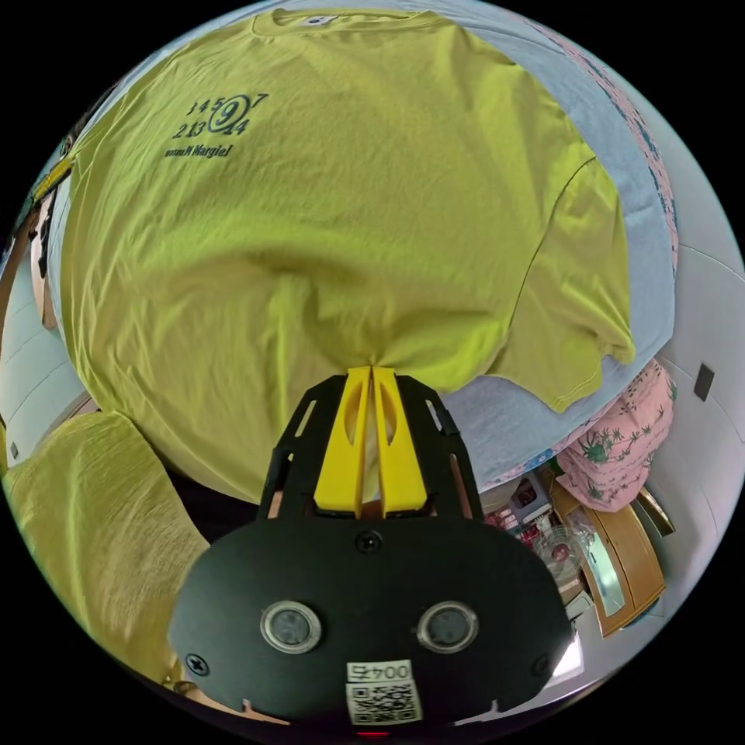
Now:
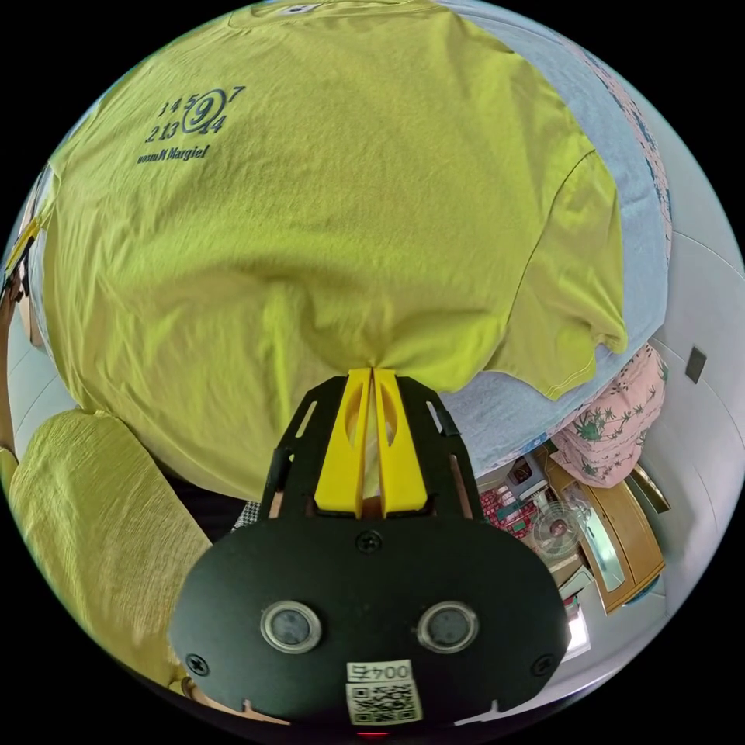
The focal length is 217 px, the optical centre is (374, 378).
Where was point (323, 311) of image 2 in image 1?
[326, 303]
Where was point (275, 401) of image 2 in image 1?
[275, 392]
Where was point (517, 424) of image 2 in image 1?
[521, 436]
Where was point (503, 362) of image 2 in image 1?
[505, 368]
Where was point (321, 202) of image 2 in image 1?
[330, 202]
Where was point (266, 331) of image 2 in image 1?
[271, 321]
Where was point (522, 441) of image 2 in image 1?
[526, 456]
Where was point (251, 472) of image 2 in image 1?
[248, 469]
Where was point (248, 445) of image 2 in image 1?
[245, 438]
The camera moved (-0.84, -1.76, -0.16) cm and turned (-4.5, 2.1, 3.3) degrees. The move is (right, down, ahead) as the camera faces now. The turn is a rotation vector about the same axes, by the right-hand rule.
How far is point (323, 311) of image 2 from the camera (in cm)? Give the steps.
In image 1: (326, 303)
Lens distortion: small
Corrected for the turn = (326, 303) rotated by (4.5, -2.1, -3.3) degrees = (311, 286)
Shift in y = 286 − 311 = -25 px
Pixels from centre = 286 − 378 = -92 px
Depth = (focal length × move down − pixels from centre × move ahead) / shift = (217 × (-1.76) − (-92) × (-0.16)) / (-25) = (-381.92 − 14.72) / (-25) = -396.64 / (-25) = 15.9 cm
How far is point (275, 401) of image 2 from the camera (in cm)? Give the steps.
In image 1: (275, 392)
Lens distortion: small
Corrected for the turn = (275, 392) rotated by (4.5, -2.1, -3.3) degrees = (266, 381)
Shift in y = 381 − 401 = -20 px
Pixels from centre = 381 − 378 = 3 px
Depth = (focal length × move down − pixels from centre × move ahead) / shift = (217 × (-1.76) − 3 × (-0.16)) / (-20) = (-381.92 − (-0.48)) / (-20) = -381.44 / (-20) = 19.1 cm
